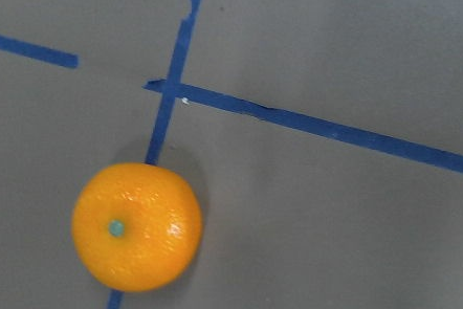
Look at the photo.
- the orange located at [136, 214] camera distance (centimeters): 26.9
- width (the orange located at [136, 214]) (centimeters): 7.4
